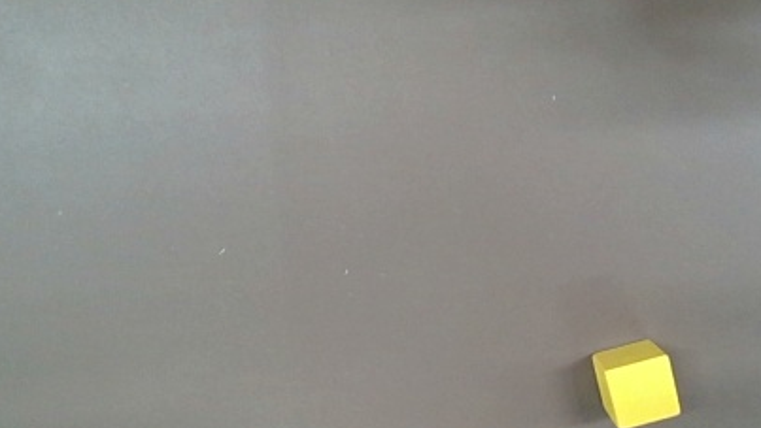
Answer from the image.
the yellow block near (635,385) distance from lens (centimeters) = 54.1
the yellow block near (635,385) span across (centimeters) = 5.9
